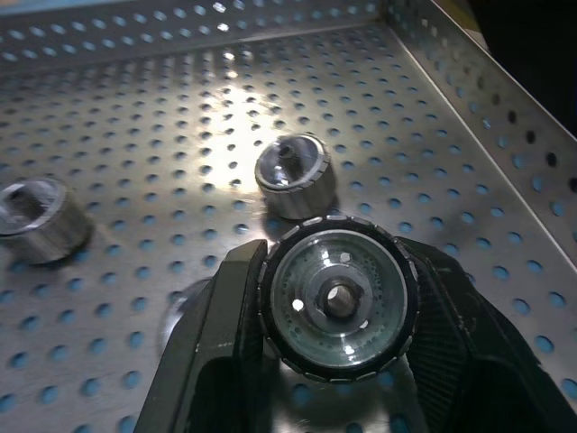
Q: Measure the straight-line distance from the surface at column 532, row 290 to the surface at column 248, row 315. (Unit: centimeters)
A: Around 13.2 centimeters, point to point.
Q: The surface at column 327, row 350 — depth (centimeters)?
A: 8.5 centimeters.
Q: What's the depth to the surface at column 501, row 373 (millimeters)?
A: 60 millimeters or so.
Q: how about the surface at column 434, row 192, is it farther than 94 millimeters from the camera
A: yes
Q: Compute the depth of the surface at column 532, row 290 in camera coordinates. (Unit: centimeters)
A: Around 14.5 centimeters.
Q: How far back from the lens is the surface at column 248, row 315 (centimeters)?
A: 7.4 centimeters, roughly.
